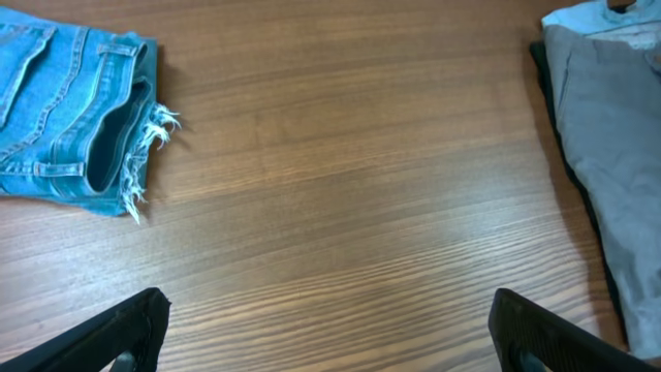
Measured from the fingertips, the denim at (84, 118) is thirty-seven centimetres away.
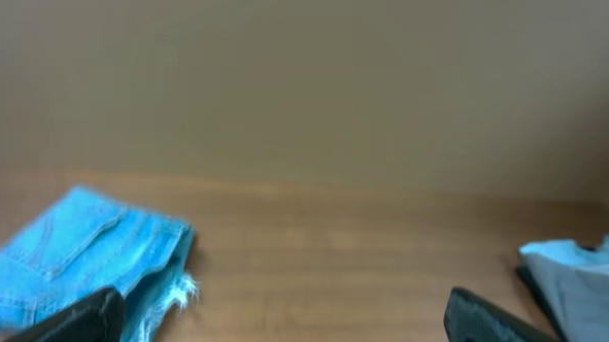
Measured from the fingertips, the denim at (97, 243) is forty-three centimetres away.
